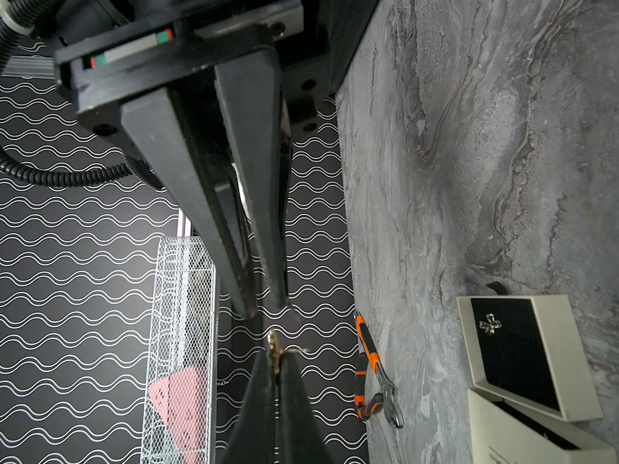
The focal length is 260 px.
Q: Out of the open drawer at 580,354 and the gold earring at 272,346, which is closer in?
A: gold earring
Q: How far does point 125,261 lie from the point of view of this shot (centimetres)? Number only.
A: 56.9
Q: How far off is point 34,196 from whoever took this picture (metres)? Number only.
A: 0.551
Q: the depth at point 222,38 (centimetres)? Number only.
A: 7.8
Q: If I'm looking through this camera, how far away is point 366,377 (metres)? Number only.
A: 0.574
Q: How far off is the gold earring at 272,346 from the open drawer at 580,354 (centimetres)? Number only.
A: 23.9
